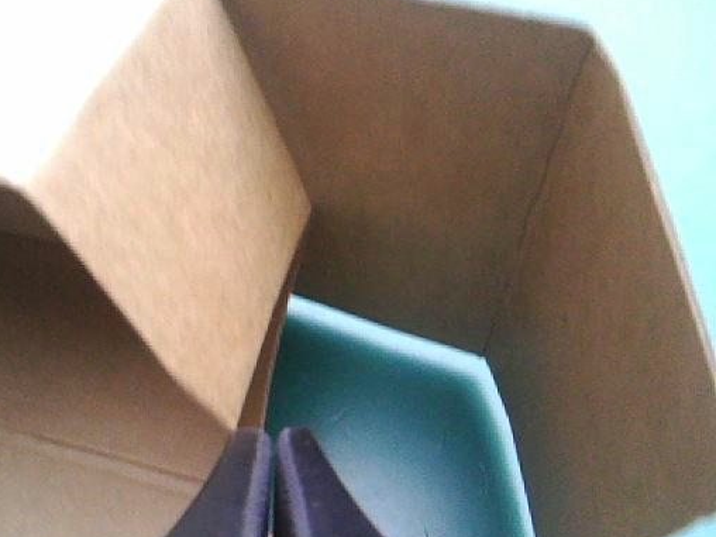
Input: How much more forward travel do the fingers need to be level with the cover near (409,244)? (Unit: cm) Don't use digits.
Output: Sixteen centimetres.
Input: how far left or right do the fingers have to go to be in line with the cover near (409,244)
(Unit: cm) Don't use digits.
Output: Right: five centimetres.
